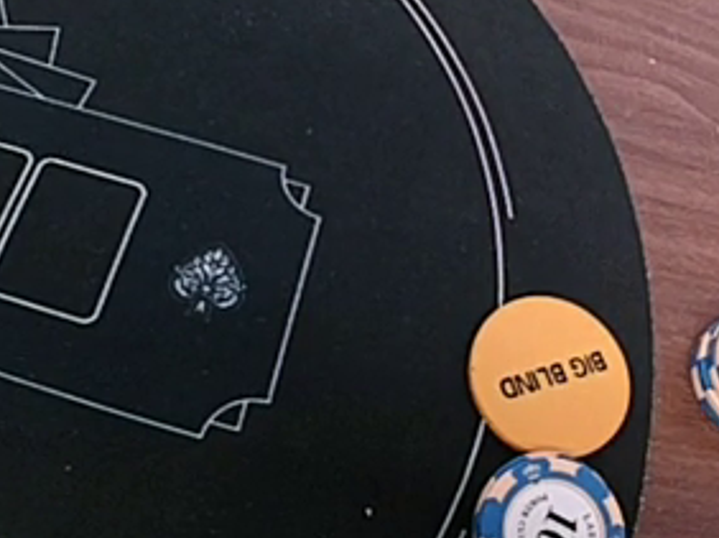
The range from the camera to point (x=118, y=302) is 22.3 cm.
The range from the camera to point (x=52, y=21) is 26.3 cm.
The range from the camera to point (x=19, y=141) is 24.0 cm.
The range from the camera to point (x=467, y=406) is 23.1 cm.
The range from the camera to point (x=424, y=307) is 24.2 cm.
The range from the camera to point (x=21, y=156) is 23.8 cm.
